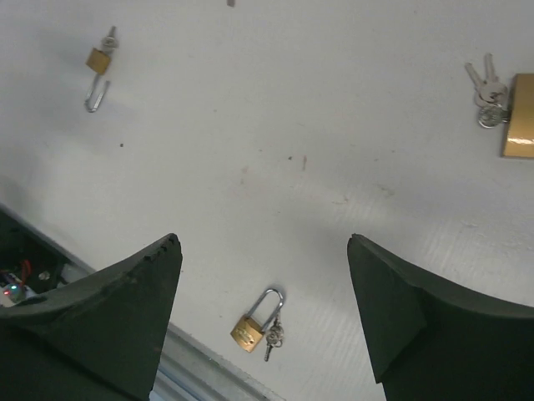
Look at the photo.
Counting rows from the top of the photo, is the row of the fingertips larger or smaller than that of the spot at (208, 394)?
smaller

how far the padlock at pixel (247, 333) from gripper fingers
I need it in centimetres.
around 22.3 centimetres

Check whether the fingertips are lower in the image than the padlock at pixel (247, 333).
no

